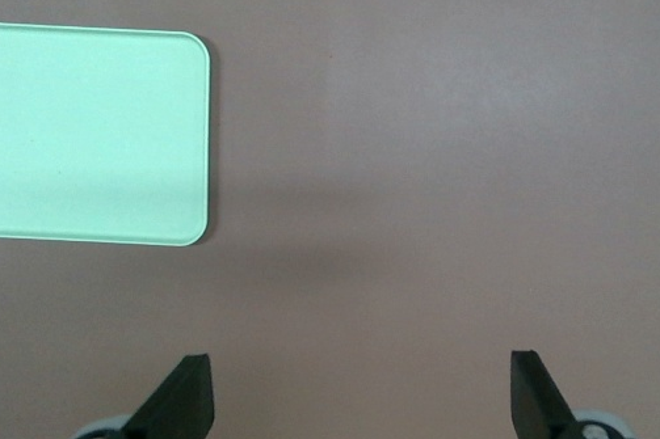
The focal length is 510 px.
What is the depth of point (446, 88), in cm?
62.9
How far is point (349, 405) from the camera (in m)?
0.667
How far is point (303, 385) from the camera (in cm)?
66.4
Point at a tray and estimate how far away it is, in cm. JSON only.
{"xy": [91, 117], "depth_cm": 62.9}
